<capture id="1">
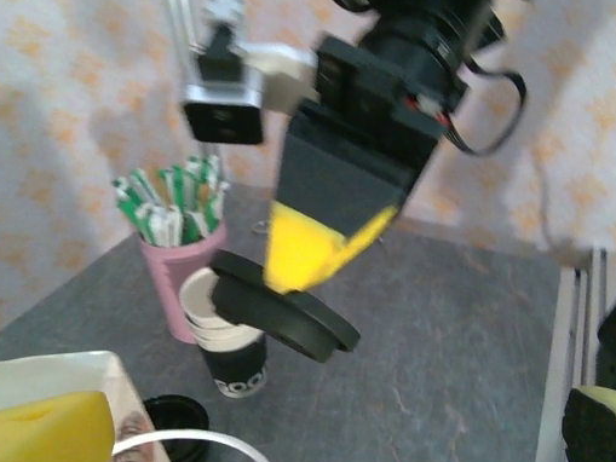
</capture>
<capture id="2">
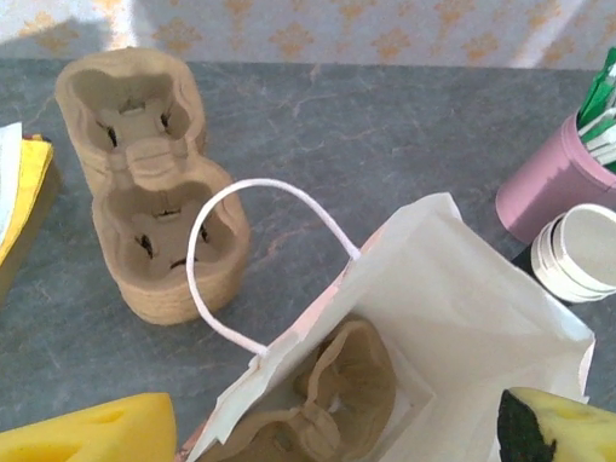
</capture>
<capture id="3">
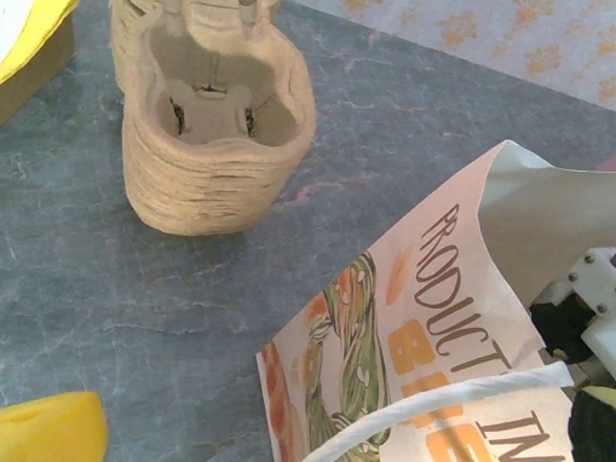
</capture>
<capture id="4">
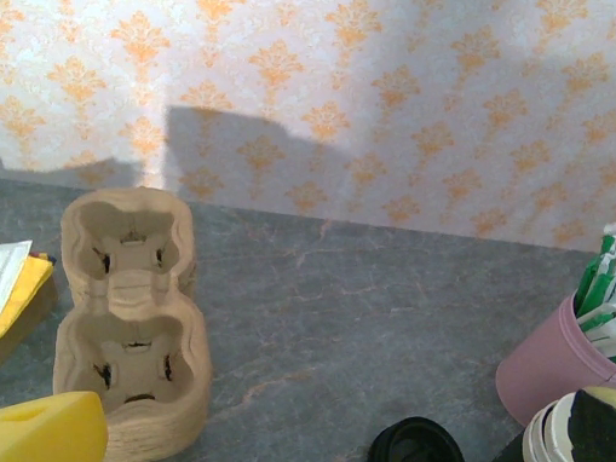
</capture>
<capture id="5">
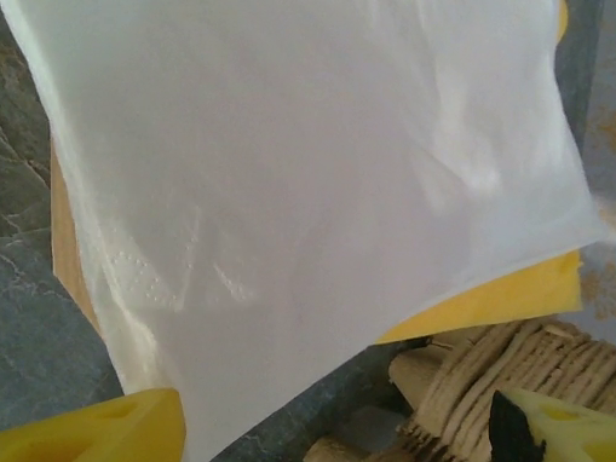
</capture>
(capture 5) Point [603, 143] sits 35.2 centimetres from the camera.
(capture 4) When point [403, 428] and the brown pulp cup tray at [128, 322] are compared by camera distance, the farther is point [403, 428].
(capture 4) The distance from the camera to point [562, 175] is 66.1 centimetres.
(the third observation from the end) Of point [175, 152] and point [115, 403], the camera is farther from point [115, 403].
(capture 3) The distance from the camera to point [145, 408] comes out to 31.5 centimetres.
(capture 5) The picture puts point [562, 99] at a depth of 31.9 centimetres.
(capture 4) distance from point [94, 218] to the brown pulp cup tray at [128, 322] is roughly 10.9 centimetres
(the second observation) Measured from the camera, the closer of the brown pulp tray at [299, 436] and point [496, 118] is the brown pulp tray at [299, 436].
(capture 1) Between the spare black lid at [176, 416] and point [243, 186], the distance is 59.8 centimetres.
